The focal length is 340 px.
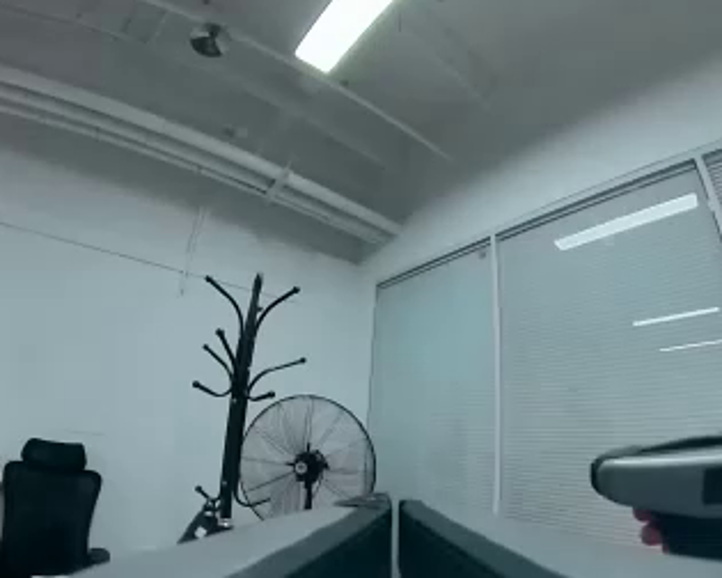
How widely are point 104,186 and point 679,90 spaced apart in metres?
3.336

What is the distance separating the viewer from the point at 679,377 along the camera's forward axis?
3.121 feet

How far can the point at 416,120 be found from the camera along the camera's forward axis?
106.22 inches

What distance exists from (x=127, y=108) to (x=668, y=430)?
115.94 inches

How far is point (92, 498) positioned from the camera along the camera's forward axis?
4.444 ft

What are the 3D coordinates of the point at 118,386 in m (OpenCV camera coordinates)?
(-1.434, 0.526, 1.761)

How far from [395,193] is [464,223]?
938mm

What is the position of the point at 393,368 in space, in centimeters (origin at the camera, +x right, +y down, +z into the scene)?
(21.7, 54.1, 230.3)

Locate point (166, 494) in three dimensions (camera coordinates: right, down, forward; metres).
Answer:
(-1.198, 1.183, 1.709)

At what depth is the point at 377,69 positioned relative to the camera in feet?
7.688

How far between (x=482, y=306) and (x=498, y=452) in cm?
80.1

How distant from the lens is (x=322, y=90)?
2.504 m

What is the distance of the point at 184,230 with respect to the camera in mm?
2294

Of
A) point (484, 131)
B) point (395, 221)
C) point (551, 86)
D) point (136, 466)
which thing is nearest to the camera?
point (136, 466)

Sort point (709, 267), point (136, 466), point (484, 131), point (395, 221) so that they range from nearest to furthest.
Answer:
point (709, 267)
point (136, 466)
point (484, 131)
point (395, 221)

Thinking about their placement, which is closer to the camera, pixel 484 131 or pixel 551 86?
pixel 551 86

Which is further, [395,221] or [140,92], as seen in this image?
[395,221]

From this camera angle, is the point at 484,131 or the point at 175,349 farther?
the point at 484,131

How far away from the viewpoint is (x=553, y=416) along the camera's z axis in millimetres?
1316

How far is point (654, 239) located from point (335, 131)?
2.137 m

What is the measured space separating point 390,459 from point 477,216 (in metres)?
1.663

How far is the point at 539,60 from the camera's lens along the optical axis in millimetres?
2025

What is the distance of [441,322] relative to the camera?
2.068 metres
